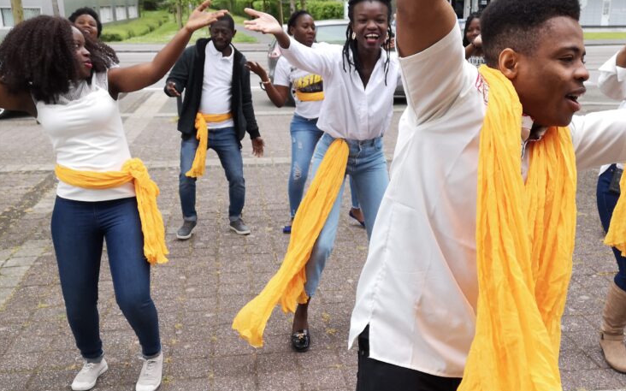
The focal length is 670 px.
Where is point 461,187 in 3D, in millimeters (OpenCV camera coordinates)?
(368, -19, 1639)

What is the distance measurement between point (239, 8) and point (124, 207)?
172ft

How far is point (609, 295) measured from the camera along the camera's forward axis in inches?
152

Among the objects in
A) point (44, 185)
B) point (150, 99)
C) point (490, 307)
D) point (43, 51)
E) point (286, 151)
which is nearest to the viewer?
point (490, 307)

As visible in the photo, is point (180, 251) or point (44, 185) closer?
point (180, 251)

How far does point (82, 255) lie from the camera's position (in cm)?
341

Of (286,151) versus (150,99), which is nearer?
(286,151)

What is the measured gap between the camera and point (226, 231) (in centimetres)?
641

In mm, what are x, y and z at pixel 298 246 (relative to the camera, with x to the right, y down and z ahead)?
(-80, 299, 3887)

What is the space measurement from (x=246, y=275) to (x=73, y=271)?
2.00 metres

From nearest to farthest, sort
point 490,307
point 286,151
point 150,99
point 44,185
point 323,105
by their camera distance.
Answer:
point 490,307 → point 323,105 → point 44,185 → point 286,151 → point 150,99

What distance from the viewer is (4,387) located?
12.1ft

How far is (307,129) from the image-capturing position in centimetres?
590

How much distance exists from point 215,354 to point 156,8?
6470 cm

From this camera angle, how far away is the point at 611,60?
3529mm

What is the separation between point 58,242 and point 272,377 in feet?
4.37

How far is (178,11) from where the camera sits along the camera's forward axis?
44.8 meters

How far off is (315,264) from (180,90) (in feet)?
9.49

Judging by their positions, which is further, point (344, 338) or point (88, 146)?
point (344, 338)

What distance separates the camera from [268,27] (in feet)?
10.5

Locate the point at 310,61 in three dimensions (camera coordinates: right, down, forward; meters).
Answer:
(-0.01, -0.76, 3.83)

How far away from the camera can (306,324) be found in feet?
13.3

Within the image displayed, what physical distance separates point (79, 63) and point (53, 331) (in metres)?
1.92
